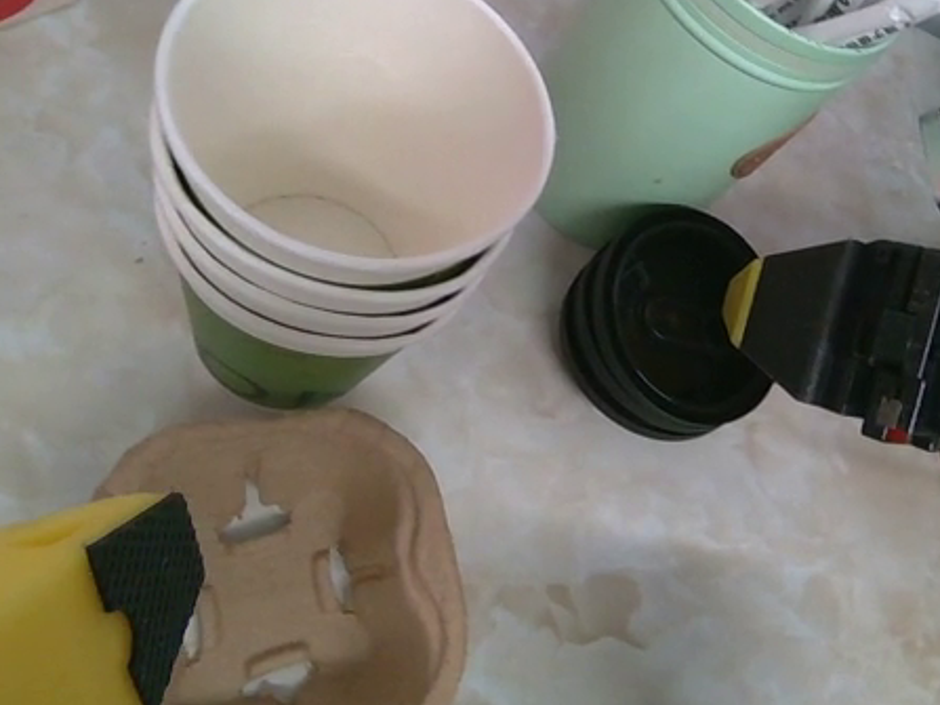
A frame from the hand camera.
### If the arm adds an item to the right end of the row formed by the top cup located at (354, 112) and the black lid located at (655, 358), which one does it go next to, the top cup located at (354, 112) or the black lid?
The black lid

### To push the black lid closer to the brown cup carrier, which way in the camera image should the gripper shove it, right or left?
Left

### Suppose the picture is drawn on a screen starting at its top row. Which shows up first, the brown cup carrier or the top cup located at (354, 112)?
The top cup

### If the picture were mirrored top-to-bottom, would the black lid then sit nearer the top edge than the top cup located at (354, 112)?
Yes

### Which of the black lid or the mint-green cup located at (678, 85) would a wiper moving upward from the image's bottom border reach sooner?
The black lid

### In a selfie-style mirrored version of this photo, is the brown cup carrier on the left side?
No

